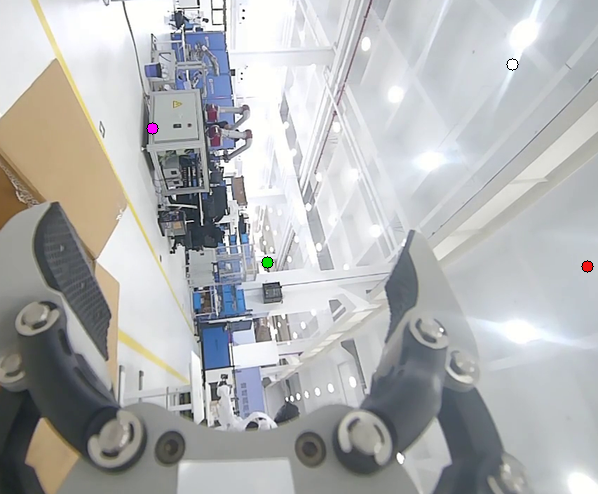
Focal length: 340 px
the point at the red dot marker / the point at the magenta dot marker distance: 494 centimeters
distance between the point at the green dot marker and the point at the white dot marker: 544 centimeters
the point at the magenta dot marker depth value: 427 centimeters
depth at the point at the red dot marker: 307 centimeters
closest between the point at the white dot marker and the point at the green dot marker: the point at the white dot marker
